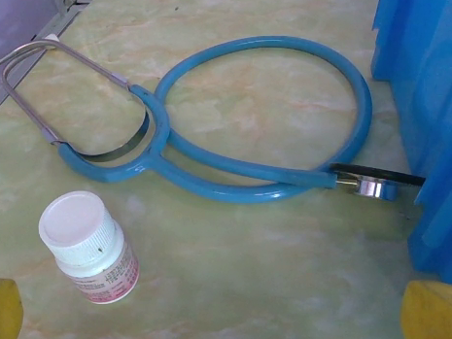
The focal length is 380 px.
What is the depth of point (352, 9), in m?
0.326
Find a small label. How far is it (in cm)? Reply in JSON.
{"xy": [104, 288], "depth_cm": 15.9}
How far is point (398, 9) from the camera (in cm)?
21.6
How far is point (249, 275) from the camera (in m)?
0.174
